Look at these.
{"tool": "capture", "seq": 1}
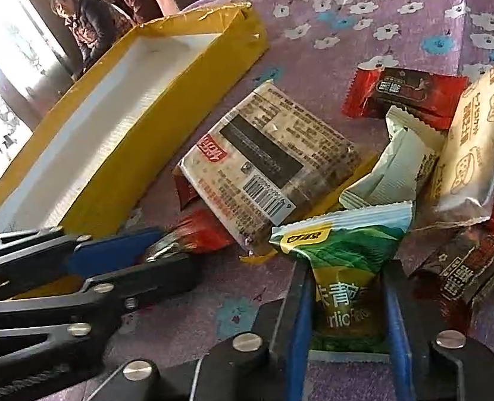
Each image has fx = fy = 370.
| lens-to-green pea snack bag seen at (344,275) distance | 11.1 cm |
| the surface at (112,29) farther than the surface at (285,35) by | 187.4 cm |
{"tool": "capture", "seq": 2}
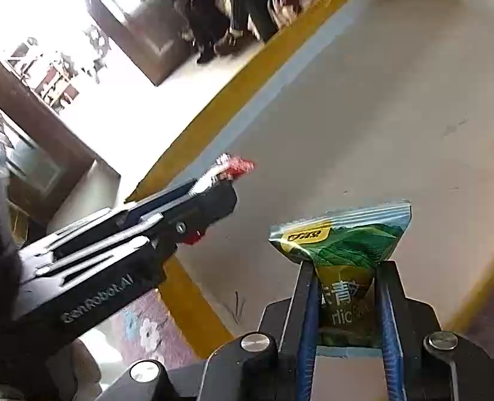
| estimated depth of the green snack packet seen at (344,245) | 11.1 cm |
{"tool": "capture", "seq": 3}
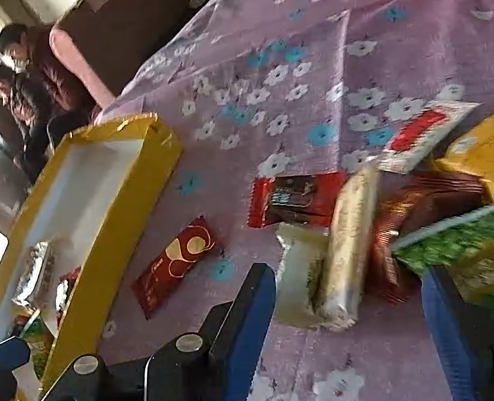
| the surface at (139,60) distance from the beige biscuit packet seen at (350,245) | 149.9 cm |
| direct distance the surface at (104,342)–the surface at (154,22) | 148.2 cm |
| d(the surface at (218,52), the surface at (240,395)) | 44.5 cm |
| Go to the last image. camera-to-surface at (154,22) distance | 143.8 cm |
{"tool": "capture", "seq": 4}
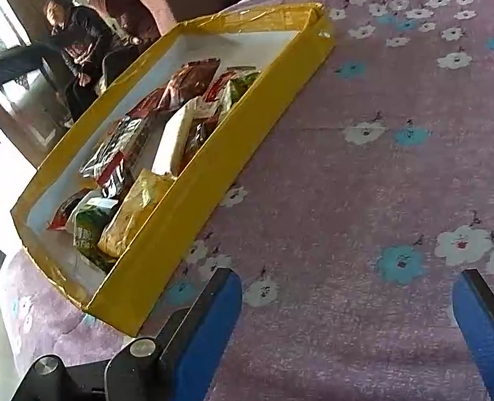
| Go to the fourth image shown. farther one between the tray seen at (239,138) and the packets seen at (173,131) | the packets |
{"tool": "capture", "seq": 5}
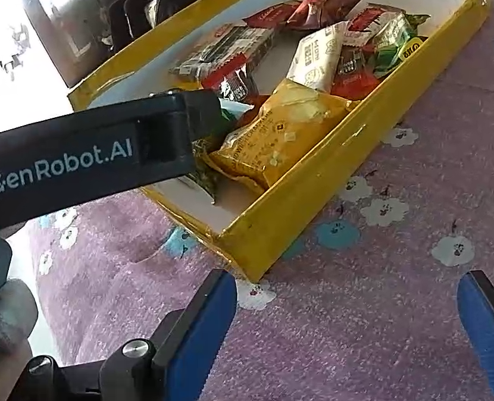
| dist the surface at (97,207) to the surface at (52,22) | 301.8 cm |
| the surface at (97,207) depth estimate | 23.8 cm |
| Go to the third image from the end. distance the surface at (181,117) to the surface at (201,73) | 5.3 cm |
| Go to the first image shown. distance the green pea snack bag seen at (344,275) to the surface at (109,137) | 30.1 cm |
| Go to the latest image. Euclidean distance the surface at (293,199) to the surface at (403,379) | 8.7 cm |
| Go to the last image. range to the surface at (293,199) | 15.7 cm |
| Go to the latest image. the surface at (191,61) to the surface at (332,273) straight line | 20.4 cm |
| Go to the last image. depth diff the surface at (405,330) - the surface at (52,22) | -229.9 cm |
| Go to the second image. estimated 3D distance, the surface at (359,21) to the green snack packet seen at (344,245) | 25.6 cm |
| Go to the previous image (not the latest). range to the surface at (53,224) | 31.8 cm |
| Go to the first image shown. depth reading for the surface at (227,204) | 17.2 cm |
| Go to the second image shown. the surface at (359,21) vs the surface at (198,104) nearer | the surface at (359,21) |
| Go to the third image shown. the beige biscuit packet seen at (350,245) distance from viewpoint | 16.7 cm |
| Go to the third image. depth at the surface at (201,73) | 38.7 cm |
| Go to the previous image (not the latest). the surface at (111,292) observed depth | 19.8 cm |
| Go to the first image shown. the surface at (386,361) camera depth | 11.3 cm |
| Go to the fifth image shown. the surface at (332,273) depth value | 15.8 cm |
